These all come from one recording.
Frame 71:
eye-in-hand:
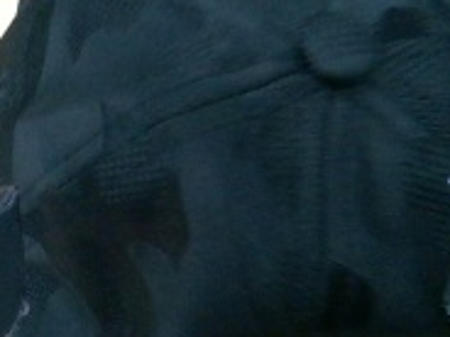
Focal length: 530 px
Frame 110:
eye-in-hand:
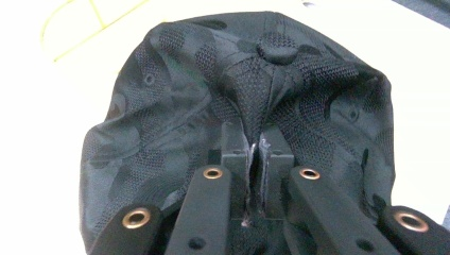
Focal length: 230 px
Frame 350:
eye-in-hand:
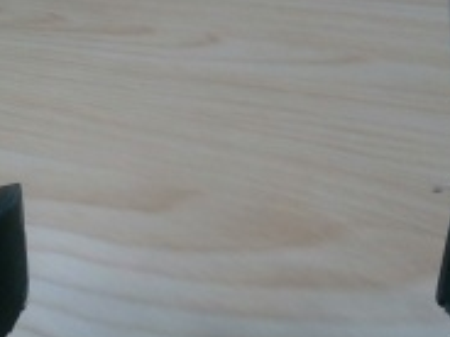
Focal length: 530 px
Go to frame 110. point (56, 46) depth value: 11.2 inches
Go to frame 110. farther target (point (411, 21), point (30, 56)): Point (411, 21)
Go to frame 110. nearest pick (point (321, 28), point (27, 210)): Point (27, 210)
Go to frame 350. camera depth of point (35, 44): 9.9 inches
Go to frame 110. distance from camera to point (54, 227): 7.8 inches
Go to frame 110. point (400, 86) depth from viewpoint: 11.4 inches
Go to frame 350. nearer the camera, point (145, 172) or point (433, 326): Point (433, 326)
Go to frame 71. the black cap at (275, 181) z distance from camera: 3.6 inches
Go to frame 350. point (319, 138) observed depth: 8.3 inches
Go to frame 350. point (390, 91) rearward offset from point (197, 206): 1.9 inches
